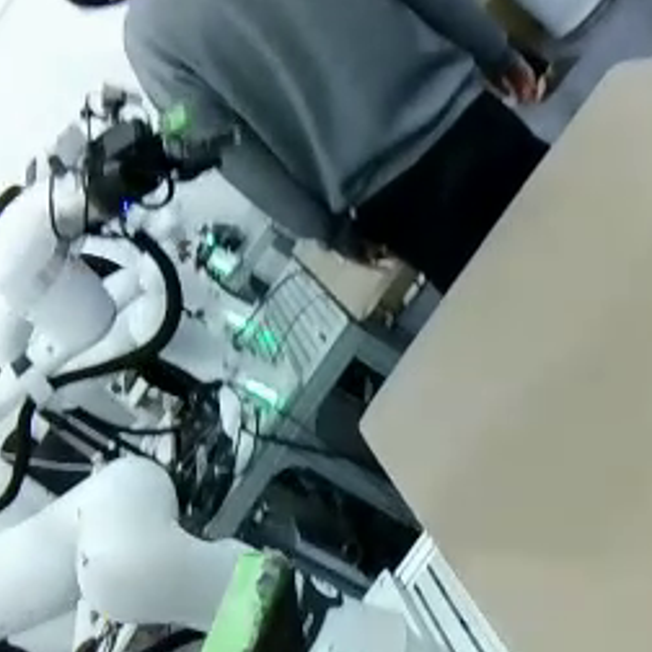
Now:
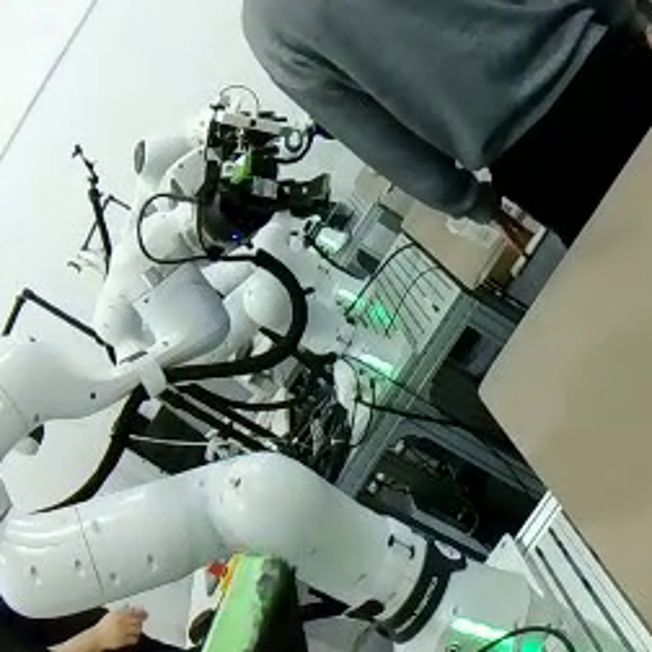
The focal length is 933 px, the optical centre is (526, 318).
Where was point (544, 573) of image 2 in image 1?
[422, 611]
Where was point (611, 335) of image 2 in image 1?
[491, 374]
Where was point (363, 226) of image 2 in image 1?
[255, 249]
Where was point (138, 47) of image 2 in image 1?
[39, 60]
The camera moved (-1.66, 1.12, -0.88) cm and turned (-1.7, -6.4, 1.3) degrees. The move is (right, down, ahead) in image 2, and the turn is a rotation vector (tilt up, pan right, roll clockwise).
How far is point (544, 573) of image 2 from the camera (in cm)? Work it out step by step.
In image 1: (422, 611)
Lens distortion: too large to triangulate
Depth ≈ 111.0 cm
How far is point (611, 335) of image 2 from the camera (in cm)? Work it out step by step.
In image 1: (491, 374)
Lens distortion: small
With the camera's turn undone = (491, 374) rotated by (1.7, 6.4, -1.3) degrees = (596, 346)
Parallax in x = 596 − 611 = -15 px
Pixels from centre = 596 − 526 = 70 px
Depth = (focal length × move right − pixels from centre × move ahead) / parallax = (933 × (-1.66) − 70 × (-0.88)) / (-15) = (-1548.78 − (-61.6)) / (-15) = -1487.18 / (-15) = 99.1 cm
